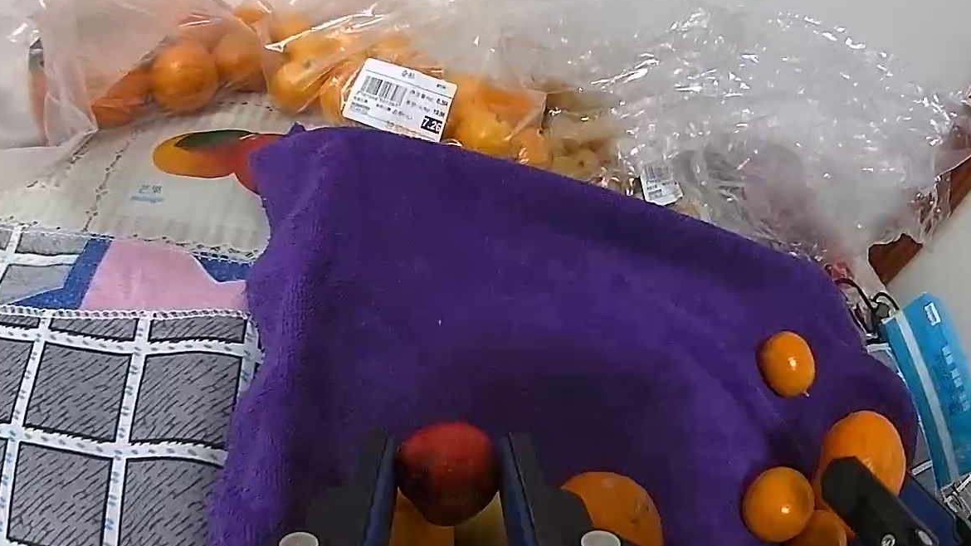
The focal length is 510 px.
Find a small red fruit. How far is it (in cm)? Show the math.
Position in the image: (447, 474)
Edges: (416, 432), (483, 507)
Apparent size = sqrt((483 - 416)^2 + (507 - 432)^2) = 101 px
Real size: about 2.3 cm
Distance = focal length * real size / apparent size = 510 * 2.3 / 101 = 11.6 cm
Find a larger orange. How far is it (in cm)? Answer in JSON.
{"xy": [862, 436], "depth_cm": 13.3}
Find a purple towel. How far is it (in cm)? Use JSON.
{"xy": [424, 283], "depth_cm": 20.4}
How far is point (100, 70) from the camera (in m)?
0.153
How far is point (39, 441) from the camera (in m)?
0.124
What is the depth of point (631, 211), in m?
0.243
